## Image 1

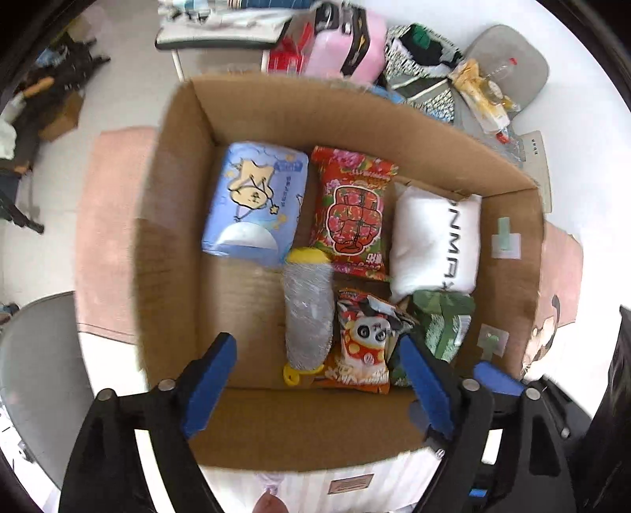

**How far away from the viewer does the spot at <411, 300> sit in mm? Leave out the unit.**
209

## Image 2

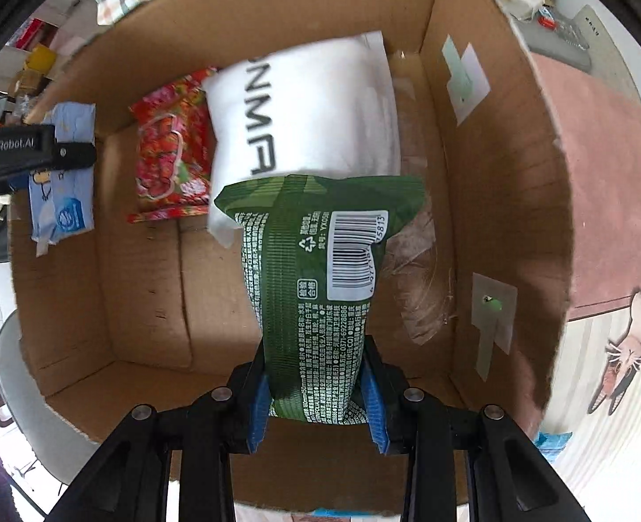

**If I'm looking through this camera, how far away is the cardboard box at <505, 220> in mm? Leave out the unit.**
98

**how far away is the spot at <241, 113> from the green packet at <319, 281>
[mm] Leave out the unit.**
93

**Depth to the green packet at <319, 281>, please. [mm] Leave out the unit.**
81

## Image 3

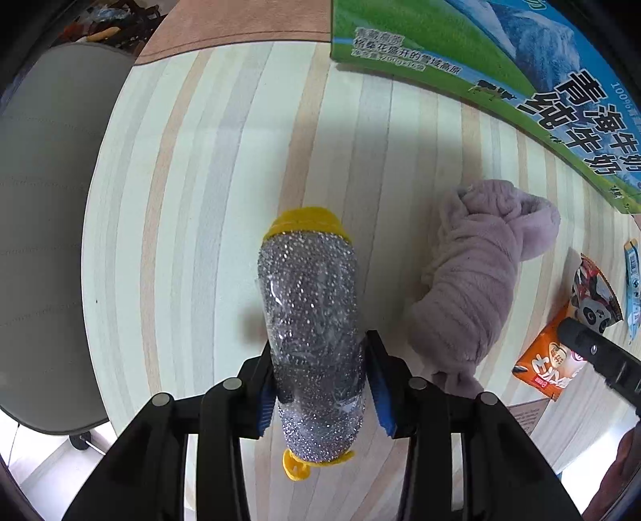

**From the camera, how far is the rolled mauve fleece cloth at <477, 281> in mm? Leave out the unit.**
88

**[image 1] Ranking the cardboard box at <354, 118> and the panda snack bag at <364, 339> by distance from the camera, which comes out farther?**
panda snack bag

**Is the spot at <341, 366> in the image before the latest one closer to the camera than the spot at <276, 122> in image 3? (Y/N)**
Y

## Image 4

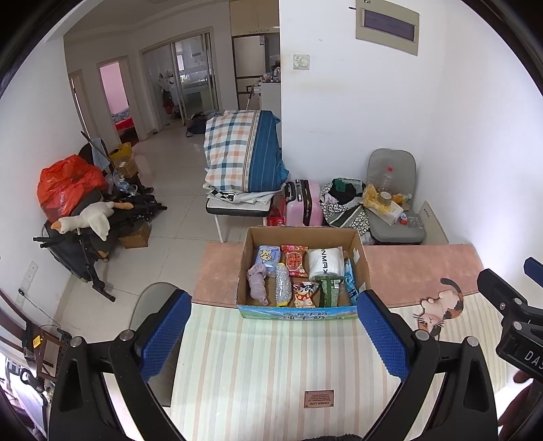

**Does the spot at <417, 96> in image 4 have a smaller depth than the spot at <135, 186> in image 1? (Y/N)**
N

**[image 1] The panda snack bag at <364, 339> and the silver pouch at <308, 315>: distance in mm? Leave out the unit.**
68

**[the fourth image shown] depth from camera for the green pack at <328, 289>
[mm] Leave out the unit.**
531

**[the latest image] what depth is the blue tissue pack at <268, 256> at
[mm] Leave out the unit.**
640

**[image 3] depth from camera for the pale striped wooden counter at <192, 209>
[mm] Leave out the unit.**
121

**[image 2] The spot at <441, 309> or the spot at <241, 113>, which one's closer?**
spot at <241, 113>

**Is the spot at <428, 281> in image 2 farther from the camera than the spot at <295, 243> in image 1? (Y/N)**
N

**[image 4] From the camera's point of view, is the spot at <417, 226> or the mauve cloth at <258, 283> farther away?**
spot at <417, 226>

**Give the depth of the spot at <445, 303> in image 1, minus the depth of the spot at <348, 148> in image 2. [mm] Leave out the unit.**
93

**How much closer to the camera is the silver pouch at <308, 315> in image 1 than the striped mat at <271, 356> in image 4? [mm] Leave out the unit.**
294

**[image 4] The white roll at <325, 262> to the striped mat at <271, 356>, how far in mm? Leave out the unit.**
304

